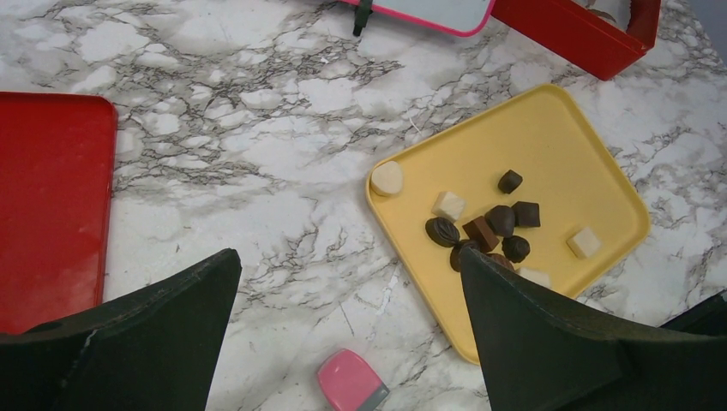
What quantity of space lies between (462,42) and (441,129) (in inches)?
5.17

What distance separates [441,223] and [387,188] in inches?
2.51

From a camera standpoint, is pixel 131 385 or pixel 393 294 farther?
pixel 393 294

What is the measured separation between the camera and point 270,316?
317 millimetres

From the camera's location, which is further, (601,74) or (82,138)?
(601,74)

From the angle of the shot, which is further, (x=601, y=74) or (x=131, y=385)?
(x=601, y=74)

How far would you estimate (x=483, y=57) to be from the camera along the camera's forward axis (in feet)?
1.51

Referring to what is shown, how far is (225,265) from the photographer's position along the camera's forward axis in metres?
0.13

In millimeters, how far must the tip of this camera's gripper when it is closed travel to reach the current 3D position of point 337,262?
198

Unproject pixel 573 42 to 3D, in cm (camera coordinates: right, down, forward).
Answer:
(26.5, -21.5, 47.1)

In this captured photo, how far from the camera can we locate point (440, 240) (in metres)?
0.36

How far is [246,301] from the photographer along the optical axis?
31.5 cm

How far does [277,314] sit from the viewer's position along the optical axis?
0.32m

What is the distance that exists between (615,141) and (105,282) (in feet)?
1.92

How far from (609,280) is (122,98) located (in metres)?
0.54

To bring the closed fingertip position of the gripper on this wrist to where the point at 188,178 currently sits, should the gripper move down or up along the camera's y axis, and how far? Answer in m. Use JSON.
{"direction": "up", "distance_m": 0.047}

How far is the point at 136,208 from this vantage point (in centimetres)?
31.3

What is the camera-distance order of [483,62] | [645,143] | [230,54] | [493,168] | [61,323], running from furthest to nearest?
1. [645,143]
2. [483,62]
3. [493,168]
4. [230,54]
5. [61,323]

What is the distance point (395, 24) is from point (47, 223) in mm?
396

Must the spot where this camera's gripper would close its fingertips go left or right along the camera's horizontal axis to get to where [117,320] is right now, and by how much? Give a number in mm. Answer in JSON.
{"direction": "left", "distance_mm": 45}

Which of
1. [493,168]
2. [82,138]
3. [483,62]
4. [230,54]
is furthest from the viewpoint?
[483,62]

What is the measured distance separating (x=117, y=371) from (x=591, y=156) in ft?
1.68

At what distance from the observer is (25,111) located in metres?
0.31

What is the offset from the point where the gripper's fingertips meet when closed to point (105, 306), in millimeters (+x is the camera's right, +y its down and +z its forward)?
(-56, 5, -61)

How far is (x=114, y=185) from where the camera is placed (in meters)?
0.31

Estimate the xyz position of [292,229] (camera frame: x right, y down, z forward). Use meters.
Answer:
(-0.068, 0.018, 0.342)

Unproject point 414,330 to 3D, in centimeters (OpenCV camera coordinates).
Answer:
(4.4, 11.2, 34.6)
